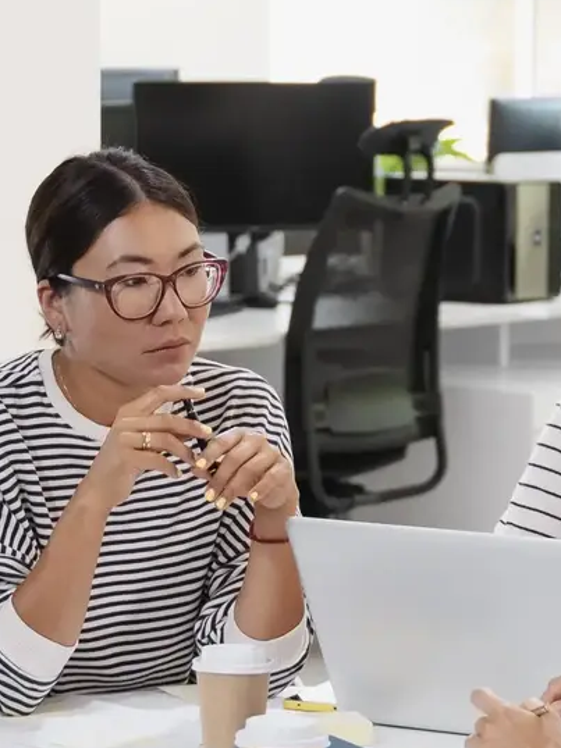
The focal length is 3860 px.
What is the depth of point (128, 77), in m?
8.955
